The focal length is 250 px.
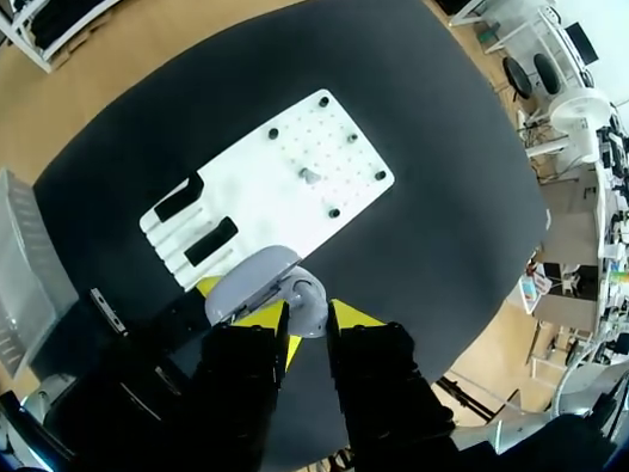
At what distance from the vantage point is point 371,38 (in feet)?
1.036

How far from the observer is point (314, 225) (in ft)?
0.988

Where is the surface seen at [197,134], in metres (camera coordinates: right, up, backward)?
(-0.146, 0.123, -0.271)

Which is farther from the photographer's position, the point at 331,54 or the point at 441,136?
the point at 441,136

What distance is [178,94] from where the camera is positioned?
0.261 meters

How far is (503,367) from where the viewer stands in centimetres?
127.5

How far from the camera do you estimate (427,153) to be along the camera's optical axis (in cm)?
34.0

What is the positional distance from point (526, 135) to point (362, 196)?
2.052m

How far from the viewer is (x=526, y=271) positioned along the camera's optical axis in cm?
106.7

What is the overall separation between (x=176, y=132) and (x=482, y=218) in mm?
491

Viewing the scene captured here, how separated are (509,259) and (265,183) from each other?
18.53 inches

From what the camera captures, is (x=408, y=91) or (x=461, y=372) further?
(x=461, y=372)

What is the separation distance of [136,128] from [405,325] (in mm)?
467

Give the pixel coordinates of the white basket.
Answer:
(7, 257)

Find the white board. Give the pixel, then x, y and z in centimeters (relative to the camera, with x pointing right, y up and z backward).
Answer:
[277,184], at (-4.3, 6.0, -28.9)

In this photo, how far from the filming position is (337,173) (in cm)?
30.4

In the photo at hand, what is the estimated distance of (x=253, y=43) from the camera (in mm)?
278

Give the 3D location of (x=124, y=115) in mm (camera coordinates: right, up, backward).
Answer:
(-264, 158, -245)

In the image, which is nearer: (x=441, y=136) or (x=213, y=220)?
(x=213, y=220)

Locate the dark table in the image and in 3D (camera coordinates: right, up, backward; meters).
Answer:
[431, 90], at (0.199, 0.242, -0.341)
